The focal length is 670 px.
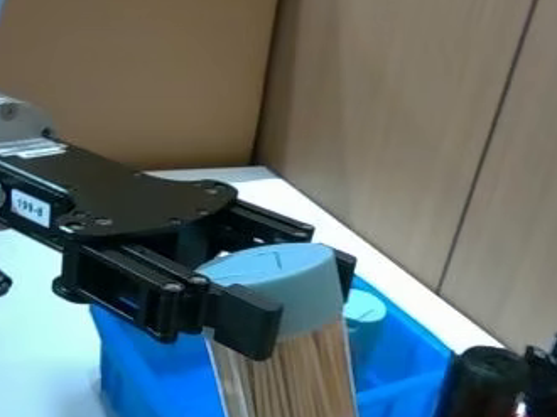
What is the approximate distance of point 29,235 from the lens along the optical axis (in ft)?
0.830

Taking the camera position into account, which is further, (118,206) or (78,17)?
(78,17)

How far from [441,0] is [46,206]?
22.57 inches

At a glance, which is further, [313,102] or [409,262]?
[313,102]

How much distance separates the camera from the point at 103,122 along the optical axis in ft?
2.834

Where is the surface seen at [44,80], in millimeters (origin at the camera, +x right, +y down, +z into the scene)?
(-275, -149, 802)

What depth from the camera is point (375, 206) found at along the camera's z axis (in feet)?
2.692

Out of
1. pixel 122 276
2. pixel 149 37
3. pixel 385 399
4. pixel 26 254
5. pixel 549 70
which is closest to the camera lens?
pixel 122 276

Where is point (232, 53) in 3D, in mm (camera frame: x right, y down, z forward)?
(-63, -209, 927)

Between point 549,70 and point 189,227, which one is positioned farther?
point 549,70

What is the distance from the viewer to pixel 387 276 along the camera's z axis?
76.7 centimetres

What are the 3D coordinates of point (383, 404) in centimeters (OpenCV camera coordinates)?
(7.4, 13.8, 45.7)

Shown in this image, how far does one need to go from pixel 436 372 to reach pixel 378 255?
1.090 feet

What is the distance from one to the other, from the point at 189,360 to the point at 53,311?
0.441ft

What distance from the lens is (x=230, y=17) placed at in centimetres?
90.3

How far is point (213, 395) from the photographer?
51.9 cm

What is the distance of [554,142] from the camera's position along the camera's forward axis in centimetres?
61.4

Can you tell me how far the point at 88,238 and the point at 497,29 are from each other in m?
0.554

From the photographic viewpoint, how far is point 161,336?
19.5 centimetres

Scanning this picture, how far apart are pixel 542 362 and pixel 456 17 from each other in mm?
419

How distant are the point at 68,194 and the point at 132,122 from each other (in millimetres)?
669

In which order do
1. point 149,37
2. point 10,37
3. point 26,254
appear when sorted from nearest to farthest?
point 26,254, point 10,37, point 149,37

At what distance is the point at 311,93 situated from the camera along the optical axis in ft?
2.967
